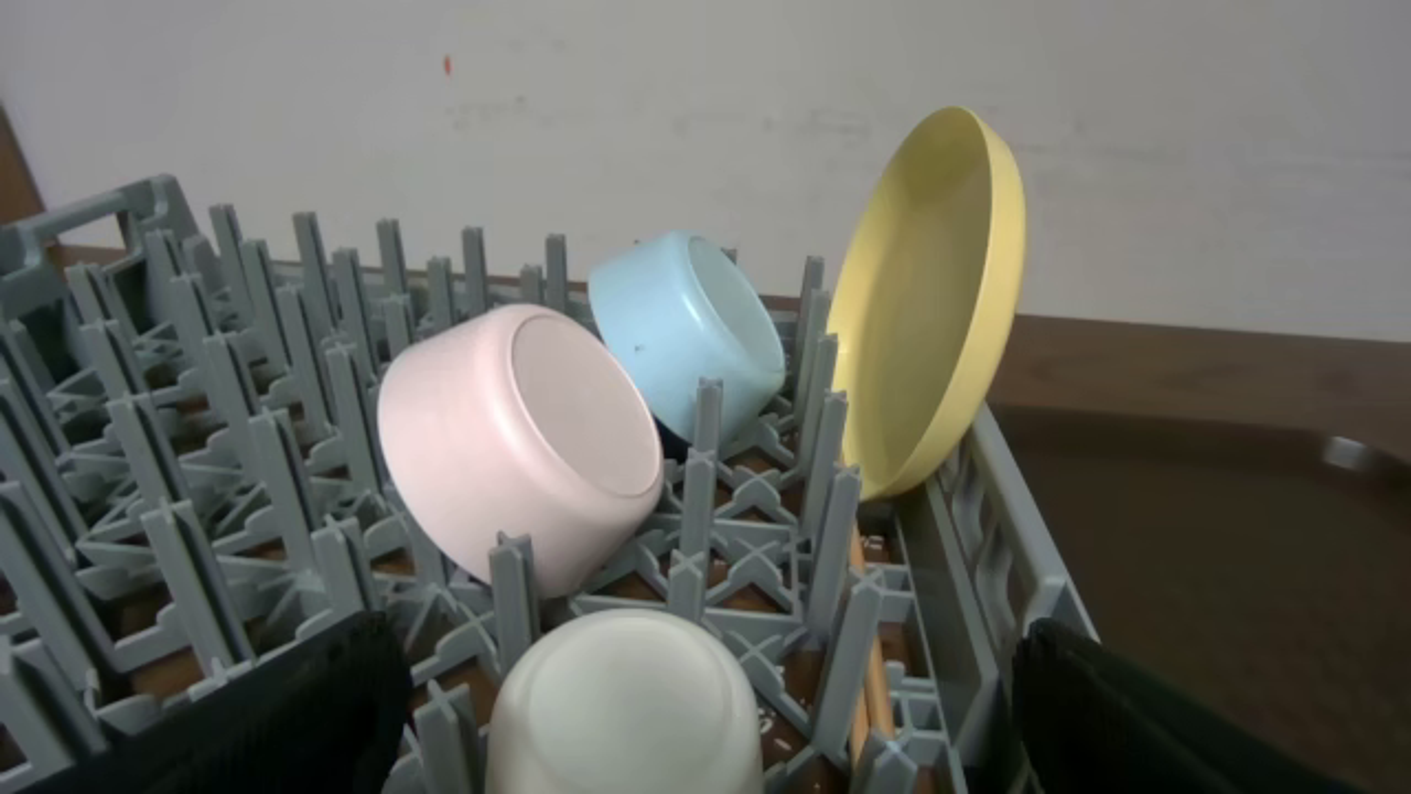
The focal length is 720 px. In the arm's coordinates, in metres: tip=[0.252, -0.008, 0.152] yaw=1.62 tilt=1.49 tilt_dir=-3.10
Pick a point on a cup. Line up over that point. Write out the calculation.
Cup: at (516, 431)
Spot straight below the gripper: below the image
Error right in the image ≈ -0.060 m
Error up in the image ≈ 0.137 m
Image right, in the arm's axes = (cos(yaw), sin(yaw)) = (cos(1.62), sin(1.62)) = (-0.049, 0.999)
Image up, in the arm's axes = (-sin(yaw), cos(yaw)) = (-0.999, -0.049)
Move = error right × image right + error up × image up = -0.060 × (-0.049, 0.999) + 0.137 × (-0.999, -0.049) = (-0.134, -0.067) m
New position = tip + move = (0.252, -0.008) + (-0.134, -0.067) = (0.118, -0.075) m
Length of the move = √((-0.134)² + (-0.067)²) = 0.150 m
Already lined up (within 0.02 m)? 0.150 ≥ 0.02, so no
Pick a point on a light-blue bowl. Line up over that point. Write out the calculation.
Light-blue bowl: at (688, 331)
Spot straight below the gripper: below the image
Error right in the image ≈ -0.004 m
Error up in the image ≈ 0.238 m
Image right, in the arm's axes = (cos(yaw), sin(yaw)) = (cos(1.62), sin(1.62)) = (-0.049, 0.999)
Image up, in the arm's axes = (-sin(yaw), cos(yaw)) = (-0.999, -0.049)
Move = error right × image right + error up × image up = -0.004 × (-0.049, 0.999) + 0.238 × (-0.999, -0.049) = (-0.238, -0.016) m
New position = tip + move = (0.252, -0.008) + (-0.238, -0.016) = (0.014, -0.024) m
Length of the move = √((-0.238)² + (-0.016)²) = 0.239 m
Already lined up (within 0.02 m)? 0.239 ≥ 0.02, so no
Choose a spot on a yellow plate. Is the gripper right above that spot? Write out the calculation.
Yellow plate: at (933, 265)
Spot straight below the gripper: below the image
Error right in the image ≈ 0.113 m
Error up in the image ≈ 0.271 m
Image right, in the arm's axes = (cos(yaw), sin(yaw)) = (cos(1.62), sin(1.62)) = (-0.049, 0.999)
Image up, in the arm's axes = (-sin(yaw), cos(yaw)) = (-0.999, -0.049)
Move = error right × image right + error up × image up = 0.113 × (-0.049, 0.999) + 0.271 × (-0.999, -0.049) = (-0.276, 0.100) m
New position = tip + move = (0.252, -0.008) + (-0.276, 0.100) = (-0.024, 0.092) m
Length of the move = √((-0.276)² + 0.100²) = 0.294 m
Lined up (within 0.02 m)? 0.294 ≥ 0.02, so no
